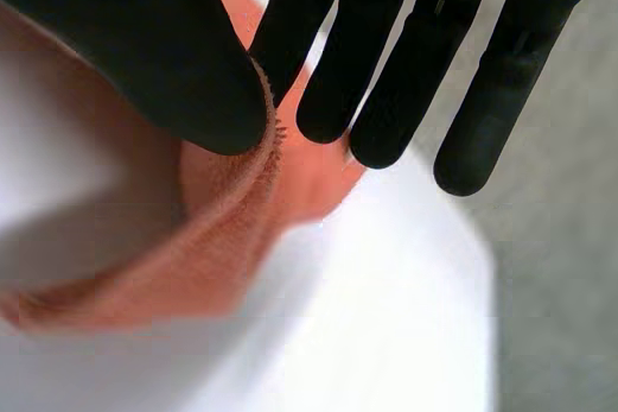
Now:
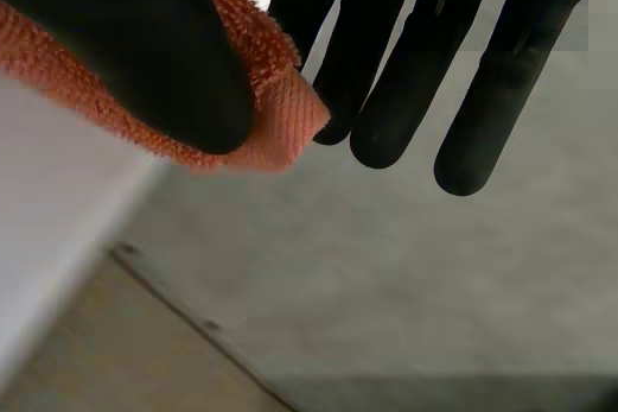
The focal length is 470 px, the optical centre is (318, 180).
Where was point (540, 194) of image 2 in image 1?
out of view
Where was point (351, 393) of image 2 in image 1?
out of view
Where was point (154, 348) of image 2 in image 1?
out of view
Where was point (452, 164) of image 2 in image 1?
on the gripper
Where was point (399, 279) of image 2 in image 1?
out of view
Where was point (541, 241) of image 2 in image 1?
out of view
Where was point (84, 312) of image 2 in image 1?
out of view
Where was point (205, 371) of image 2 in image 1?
out of view
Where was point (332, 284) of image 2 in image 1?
out of view
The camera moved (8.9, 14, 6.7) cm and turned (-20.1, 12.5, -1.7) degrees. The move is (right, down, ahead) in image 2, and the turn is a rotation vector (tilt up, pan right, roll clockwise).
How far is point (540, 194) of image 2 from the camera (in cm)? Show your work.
Match in image 1: out of view, so can't triangulate
Estimated depth ≈ 72.0 cm
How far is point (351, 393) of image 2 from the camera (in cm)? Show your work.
Match in image 1: out of view, so can't triangulate
Estimated depth ≈ 114.7 cm
